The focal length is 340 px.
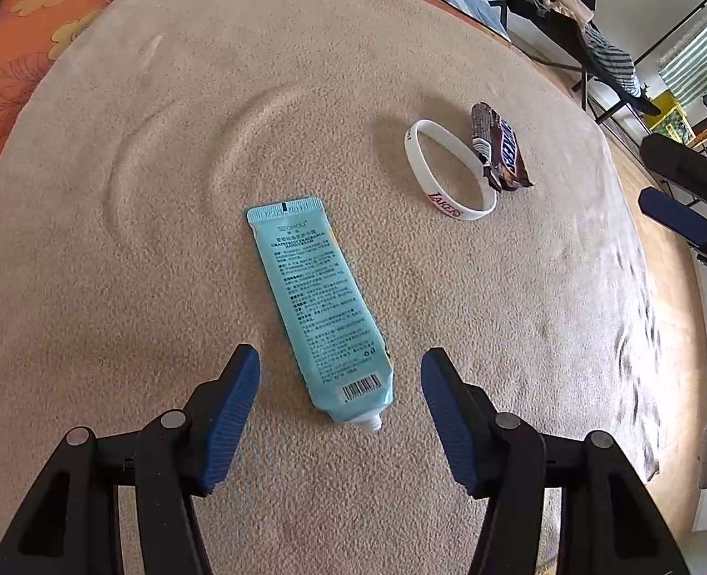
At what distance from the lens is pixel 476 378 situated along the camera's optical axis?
6.78 inches

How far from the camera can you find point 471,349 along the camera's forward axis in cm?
17.6

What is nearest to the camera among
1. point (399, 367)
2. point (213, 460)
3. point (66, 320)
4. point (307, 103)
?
point (213, 460)

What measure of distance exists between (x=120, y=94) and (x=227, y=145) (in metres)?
0.075

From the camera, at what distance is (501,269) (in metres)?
0.203

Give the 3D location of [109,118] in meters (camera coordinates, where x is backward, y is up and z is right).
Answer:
(-0.128, 0.085, -0.126)

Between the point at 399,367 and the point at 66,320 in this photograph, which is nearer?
the point at 66,320

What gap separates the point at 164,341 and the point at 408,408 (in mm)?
110

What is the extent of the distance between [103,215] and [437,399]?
0.496 ft

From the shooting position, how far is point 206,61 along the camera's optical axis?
0.521ft

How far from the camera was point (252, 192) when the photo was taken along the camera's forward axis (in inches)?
5.89

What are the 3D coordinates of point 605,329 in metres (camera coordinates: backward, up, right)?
(-0.247, -0.042, 0.227)

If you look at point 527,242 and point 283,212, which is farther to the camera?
point 527,242

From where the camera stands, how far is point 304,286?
0.141m

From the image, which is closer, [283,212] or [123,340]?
[123,340]

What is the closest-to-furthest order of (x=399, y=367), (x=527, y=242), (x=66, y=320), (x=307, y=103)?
(x=66, y=320) → (x=399, y=367) → (x=307, y=103) → (x=527, y=242)

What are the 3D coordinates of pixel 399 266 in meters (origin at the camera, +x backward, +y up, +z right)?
(-0.171, 0.011, 0.023)

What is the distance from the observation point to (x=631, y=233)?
35.6 cm

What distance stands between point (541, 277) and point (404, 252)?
0.118 meters

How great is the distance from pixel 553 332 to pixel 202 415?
0.222 m

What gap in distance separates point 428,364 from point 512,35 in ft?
6.244

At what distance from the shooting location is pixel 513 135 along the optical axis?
9.03 inches

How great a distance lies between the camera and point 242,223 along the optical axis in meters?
0.144
